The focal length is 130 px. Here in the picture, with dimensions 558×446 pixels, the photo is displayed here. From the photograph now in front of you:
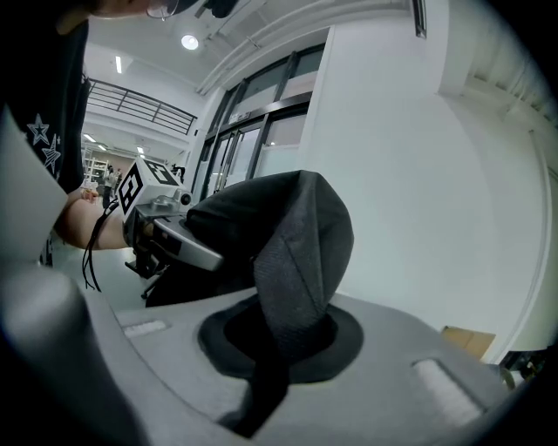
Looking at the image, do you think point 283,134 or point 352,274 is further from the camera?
point 283,134

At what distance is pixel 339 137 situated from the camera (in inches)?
35.20

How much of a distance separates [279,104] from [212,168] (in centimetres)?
197.1

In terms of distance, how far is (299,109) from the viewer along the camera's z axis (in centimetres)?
145.5

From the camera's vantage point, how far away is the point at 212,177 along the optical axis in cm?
261.7

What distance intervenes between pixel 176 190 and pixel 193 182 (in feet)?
12.937

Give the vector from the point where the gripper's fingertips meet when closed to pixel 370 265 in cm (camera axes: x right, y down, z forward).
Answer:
(58.2, 23.2, 62.1)

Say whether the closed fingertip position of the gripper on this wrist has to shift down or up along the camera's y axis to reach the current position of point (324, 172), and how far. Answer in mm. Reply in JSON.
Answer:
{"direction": "up", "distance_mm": 430}

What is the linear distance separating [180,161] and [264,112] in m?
3.838

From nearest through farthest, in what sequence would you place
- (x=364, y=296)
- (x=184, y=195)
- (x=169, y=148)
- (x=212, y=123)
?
1. (x=184, y=195)
2. (x=364, y=296)
3. (x=212, y=123)
4. (x=169, y=148)

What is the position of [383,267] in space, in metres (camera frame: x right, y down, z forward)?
(0.643, 0.295, 0.677)

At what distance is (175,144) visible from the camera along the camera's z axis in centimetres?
326.3

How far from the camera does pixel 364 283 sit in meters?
0.729

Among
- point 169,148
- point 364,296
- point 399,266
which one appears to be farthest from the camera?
point 169,148

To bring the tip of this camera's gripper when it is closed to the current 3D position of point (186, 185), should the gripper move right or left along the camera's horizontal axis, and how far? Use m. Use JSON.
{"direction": "left", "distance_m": 2.567}

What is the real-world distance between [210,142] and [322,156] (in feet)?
11.124

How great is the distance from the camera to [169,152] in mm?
3840

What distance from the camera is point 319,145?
98.5 cm

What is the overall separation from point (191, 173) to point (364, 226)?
4039 millimetres

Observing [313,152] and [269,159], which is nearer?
[313,152]

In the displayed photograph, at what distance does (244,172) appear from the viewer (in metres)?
1.999

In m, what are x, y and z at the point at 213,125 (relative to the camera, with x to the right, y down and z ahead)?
(-1.949, -2.791, 3.090)

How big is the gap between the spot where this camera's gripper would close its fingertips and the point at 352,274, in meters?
0.888

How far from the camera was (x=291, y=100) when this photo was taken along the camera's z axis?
145.5 cm

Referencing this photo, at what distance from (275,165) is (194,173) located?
111.08 inches

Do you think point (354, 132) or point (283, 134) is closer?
point (354, 132)

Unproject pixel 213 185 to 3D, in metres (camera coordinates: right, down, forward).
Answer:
(-1.404, -0.750, 2.537)
